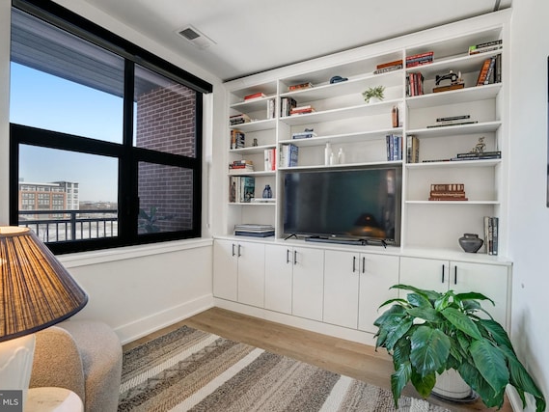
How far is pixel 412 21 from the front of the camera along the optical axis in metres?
2.32

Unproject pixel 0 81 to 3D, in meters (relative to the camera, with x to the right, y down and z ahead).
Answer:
(-1.61, -0.73, 1.63)

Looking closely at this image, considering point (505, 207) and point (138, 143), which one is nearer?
point (505, 207)

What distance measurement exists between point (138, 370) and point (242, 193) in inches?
78.8

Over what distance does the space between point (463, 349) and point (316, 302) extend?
4.23 feet

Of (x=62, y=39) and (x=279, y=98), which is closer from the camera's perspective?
(x=62, y=39)

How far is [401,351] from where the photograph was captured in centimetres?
159

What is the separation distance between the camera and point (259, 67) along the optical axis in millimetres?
3082

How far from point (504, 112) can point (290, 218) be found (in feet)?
6.30

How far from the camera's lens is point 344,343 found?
2.47 metres

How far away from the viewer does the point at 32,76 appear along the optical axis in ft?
6.38

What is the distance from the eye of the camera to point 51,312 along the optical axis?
0.82 metres

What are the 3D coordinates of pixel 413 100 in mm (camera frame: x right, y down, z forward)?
(1174, -892, 2488)

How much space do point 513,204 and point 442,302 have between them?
36.4 inches

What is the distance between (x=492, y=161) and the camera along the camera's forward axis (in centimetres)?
223

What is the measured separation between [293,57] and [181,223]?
2.07 metres

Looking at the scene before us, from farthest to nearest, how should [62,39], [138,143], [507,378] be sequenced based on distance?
1. [138,143]
2. [62,39]
3. [507,378]

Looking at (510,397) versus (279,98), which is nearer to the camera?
(510,397)

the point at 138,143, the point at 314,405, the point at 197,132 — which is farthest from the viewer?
the point at 197,132

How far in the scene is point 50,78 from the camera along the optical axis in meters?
2.04

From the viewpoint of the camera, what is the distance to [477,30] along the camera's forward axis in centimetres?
222

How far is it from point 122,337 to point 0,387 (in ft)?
5.53

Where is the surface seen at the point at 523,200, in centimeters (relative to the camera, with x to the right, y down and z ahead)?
(150, -3, 179)
